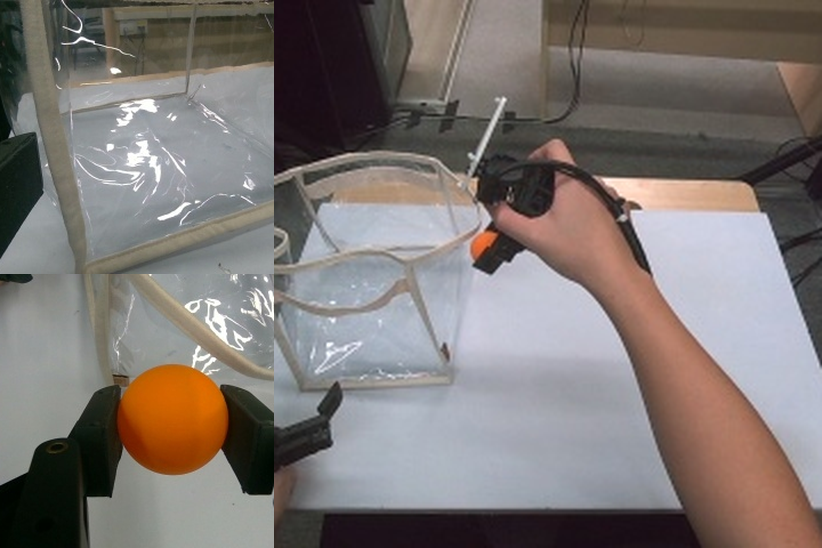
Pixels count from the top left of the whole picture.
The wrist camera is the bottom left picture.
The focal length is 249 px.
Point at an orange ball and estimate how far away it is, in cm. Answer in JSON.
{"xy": [173, 417], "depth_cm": 8.7}
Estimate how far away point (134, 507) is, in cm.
30.3
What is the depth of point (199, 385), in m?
0.093
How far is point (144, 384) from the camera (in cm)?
9.5
